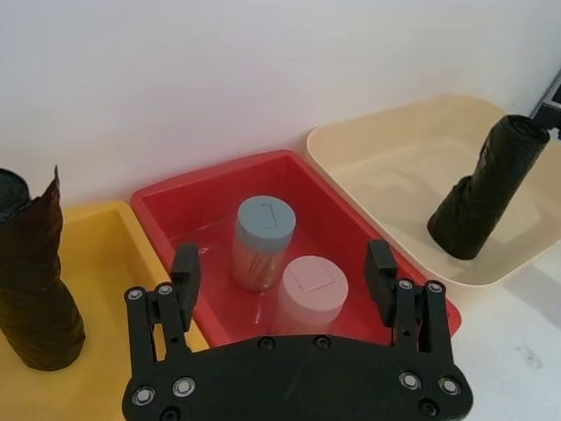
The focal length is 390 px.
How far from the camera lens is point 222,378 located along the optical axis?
0.11 m

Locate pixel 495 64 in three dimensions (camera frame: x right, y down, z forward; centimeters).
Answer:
(34.8, -23.7, 63.5)

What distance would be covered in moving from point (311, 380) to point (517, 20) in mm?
674

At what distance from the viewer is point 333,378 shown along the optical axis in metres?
0.11

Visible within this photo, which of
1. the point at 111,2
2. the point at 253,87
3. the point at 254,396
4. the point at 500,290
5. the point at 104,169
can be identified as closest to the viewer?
the point at 254,396

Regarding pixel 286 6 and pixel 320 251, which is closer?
pixel 286 6

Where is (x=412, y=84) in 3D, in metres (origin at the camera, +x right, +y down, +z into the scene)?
(0.180, -0.172, 0.536)

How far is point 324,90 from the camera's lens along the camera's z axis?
44.0 cm

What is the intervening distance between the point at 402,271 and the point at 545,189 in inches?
15.24

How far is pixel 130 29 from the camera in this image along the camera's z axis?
0.890 ft

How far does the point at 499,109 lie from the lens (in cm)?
60.5

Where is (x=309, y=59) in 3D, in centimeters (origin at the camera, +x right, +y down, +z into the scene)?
(3.0, -15.2, 39.6)

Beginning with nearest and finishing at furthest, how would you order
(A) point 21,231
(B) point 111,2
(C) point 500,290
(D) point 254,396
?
(D) point 254,396, (A) point 21,231, (B) point 111,2, (C) point 500,290

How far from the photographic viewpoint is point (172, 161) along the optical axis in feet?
1.22

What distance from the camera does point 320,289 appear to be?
0.965 ft

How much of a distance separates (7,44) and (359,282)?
1.096ft

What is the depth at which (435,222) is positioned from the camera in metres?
0.49

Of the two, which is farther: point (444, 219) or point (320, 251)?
point (444, 219)

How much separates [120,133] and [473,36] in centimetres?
49.1

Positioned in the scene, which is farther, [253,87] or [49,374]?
[253,87]

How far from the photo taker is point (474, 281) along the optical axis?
17.83 inches

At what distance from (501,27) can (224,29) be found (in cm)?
46.2

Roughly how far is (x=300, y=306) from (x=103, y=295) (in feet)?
0.59
